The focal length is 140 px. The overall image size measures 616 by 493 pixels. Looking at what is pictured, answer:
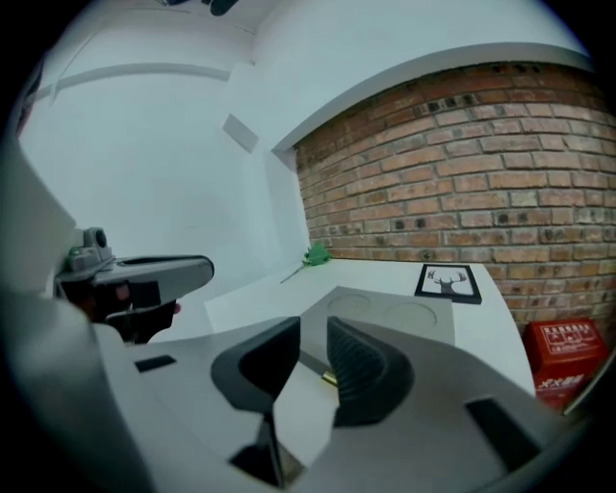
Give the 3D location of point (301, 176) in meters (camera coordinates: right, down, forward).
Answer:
(-0.062, -0.400, 0.803)

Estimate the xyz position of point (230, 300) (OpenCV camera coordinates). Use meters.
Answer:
(-0.292, 0.201, 0.458)

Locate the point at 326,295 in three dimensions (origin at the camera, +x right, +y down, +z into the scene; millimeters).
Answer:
(32, 110, 305)

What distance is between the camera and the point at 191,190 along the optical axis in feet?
1.825

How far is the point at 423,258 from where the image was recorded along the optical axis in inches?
18.00

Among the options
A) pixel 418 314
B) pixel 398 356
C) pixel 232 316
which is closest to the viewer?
pixel 398 356

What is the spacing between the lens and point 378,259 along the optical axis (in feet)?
1.937

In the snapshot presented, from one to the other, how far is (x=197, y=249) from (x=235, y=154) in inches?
22.44

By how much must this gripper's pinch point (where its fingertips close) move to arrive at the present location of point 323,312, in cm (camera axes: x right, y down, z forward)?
(2.8, 7.0, 14.1)

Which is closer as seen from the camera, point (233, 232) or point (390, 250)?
point (390, 250)

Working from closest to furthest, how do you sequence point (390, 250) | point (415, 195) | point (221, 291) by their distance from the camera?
point (415, 195) < point (390, 250) < point (221, 291)

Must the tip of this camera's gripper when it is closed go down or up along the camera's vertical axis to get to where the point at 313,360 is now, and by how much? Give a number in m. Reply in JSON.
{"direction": "down", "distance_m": 0.101}

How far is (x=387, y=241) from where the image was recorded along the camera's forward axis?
548 millimetres

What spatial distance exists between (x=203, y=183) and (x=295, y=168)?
1.700 feet

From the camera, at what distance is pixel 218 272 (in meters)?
0.640

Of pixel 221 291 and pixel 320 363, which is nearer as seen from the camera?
pixel 320 363

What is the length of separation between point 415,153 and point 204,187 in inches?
36.55

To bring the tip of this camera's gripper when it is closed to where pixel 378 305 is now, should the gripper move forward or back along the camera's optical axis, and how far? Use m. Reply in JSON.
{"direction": "forward", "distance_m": 0.123}

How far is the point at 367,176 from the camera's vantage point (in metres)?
0.545

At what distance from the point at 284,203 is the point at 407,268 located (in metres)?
0.658

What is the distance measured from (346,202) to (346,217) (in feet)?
0.220

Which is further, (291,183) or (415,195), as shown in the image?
(291,183)

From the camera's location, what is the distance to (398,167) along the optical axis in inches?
17.68

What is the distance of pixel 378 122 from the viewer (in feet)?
1.458

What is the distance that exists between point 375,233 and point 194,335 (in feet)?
3.185

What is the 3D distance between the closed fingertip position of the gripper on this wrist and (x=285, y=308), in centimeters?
29.7

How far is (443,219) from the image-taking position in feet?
1.267
